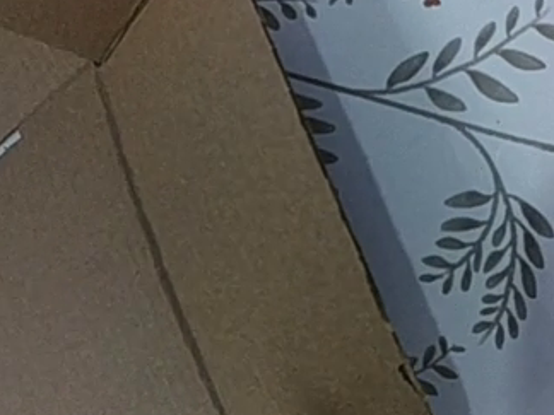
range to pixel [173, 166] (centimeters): 13.2
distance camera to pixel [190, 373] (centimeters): 13.7
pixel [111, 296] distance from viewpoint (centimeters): 14.8
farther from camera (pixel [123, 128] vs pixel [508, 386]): pixel [123, 128]
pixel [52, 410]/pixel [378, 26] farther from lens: pixel [52, 410]
